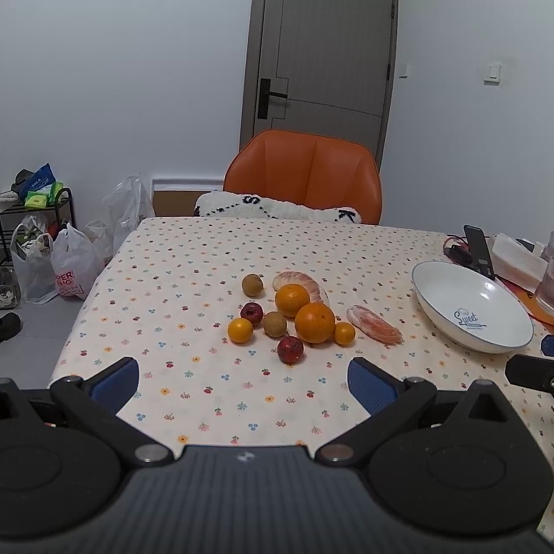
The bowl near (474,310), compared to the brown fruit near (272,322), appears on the right side in the image.
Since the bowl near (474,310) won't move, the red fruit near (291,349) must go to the right in the image to meet it.
